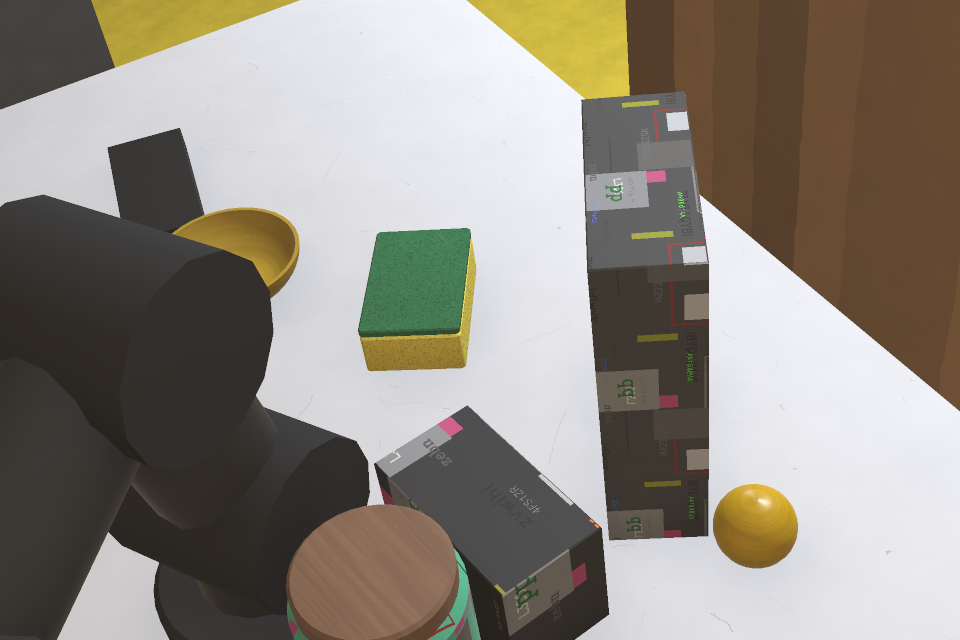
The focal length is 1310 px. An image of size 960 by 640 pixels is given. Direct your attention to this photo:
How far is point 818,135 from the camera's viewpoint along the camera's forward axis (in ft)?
4.237

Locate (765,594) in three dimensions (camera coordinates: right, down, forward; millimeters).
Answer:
(161, 155, 740)

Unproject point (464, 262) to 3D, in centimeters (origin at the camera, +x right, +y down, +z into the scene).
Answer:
(-1.1, -4.0, 92.2)

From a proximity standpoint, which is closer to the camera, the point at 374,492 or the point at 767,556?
the point at 767,556

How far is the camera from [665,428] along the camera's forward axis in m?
0.711

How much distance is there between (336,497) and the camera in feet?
2.297

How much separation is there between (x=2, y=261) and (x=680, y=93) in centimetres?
37.6

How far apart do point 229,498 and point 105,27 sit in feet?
8.486

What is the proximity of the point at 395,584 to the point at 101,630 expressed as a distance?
0.254 m

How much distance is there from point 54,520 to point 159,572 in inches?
9.17

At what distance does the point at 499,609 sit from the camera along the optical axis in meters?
0.678

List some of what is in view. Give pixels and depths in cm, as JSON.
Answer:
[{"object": "ball", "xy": [755, 526], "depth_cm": 72.3}, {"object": "sponge", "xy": [418, 300], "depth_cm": 89.8}]

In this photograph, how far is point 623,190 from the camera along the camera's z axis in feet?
2.223

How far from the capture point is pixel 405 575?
24.25 inches

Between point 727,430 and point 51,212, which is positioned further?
point 727,430

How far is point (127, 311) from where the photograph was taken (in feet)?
1.732

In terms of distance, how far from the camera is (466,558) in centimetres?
68.4
